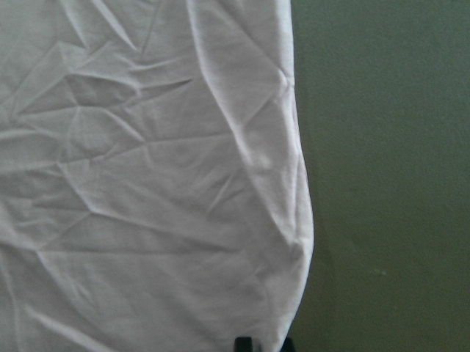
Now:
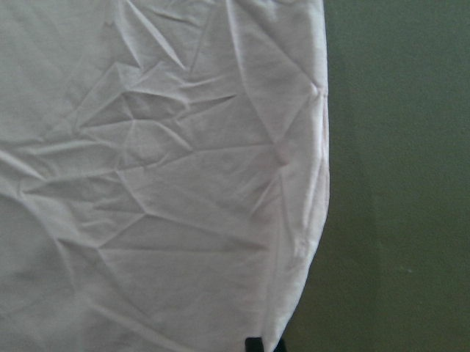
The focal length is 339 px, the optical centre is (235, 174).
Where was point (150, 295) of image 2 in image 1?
[96, 302]
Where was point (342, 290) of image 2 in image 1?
[307, 295]
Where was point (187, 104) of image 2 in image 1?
[138, 89]
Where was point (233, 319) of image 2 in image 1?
[188, 328]
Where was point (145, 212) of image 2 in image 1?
[90, 210]
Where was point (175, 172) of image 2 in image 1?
[125, 166]
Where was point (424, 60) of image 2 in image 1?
[398, 44]
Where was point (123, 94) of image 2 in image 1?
[66, 78]
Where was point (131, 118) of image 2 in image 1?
[75, 104]
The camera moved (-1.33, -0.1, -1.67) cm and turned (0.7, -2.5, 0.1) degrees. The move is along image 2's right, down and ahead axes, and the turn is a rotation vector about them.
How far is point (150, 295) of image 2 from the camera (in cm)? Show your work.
In image 1: (96, 302)
Lens distortion: small
Corrected for the turn = (96, 302) rotated by (-0.7, 2.5, -0.1) degrees = (113, 305)
Disparity in x = 113 - 150 = -37 px
Pixels from centre = 113 - 235 = -122 px
Depth = (focal length · move right - pixels from centre · move ahead) / disparity = (339 · (-1.33) - (-122) · (-1.67)) / (-37) = (-450.87 - 203.74) / (-37) = -654.61 / (-37) = 17.7 cm
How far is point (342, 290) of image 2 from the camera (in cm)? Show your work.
In image 1: (307, 295)
Lens distortion: small
Corrected for the turn = (307, 295) rotated by (-0.7, 2.5, -0.1) degrees = (323, 301)
Disparity in x = 323 - 342 = -19 px
Pixels from centre = 323 - 235 = 88 px
Depth = (focal length · move right - pixels from centre · move ahead) / disparity = (339 · (-1.33) - 88 · (-1.67)) / (-19) = (-450.87 - (-146.96)) / (-19) = -303.91 / (-19) = 16.0 cm
